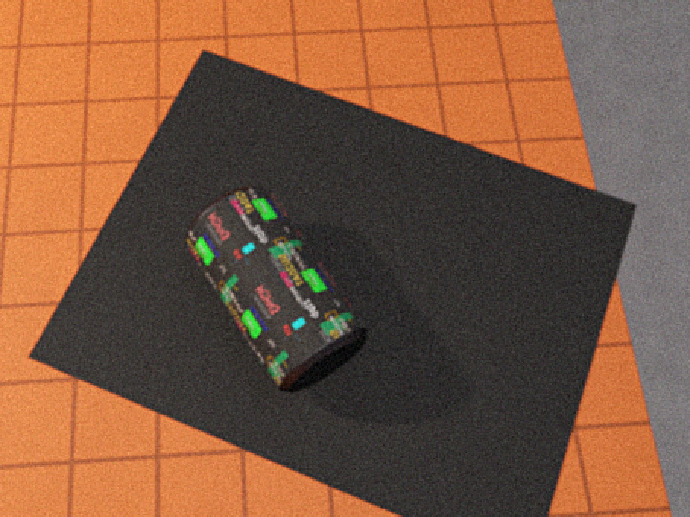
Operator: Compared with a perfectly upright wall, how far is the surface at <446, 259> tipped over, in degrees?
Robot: 90
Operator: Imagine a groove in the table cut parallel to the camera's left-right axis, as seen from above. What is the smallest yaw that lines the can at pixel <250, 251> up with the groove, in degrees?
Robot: 56
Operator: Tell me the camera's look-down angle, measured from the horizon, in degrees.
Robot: 67
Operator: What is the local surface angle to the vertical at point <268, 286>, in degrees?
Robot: 74
